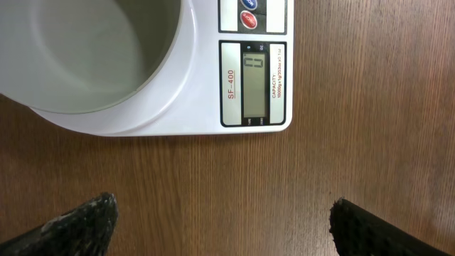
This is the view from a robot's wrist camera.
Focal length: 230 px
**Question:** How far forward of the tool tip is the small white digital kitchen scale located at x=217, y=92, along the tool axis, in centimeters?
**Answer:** That'd be 10.8 centimeters.

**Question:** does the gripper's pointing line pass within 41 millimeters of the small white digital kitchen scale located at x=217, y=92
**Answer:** yes

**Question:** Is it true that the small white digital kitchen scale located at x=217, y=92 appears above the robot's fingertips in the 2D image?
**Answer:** Yes.

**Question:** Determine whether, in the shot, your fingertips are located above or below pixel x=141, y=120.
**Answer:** The fingertips appear below pixel x=141, y=120 in the shot.

